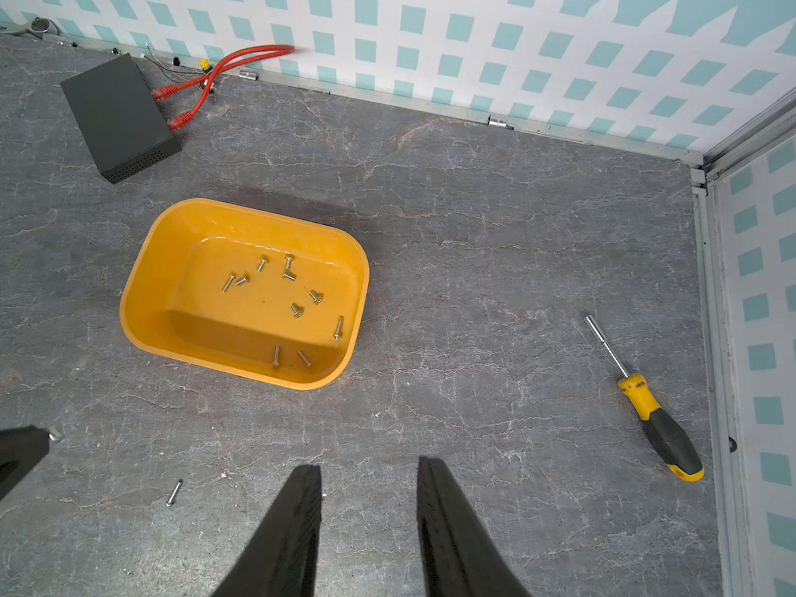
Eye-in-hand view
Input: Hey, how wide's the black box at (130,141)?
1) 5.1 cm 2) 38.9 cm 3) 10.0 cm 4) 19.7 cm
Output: 3) 10.0 cm
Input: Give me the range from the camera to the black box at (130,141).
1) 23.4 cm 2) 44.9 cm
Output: 2) 44.9 cm
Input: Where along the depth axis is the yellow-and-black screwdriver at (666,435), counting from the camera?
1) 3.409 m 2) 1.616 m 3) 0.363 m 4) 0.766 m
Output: 3) 0.363 m
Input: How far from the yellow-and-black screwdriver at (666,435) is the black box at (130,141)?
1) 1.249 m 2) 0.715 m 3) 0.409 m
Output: 2) 0.715 m
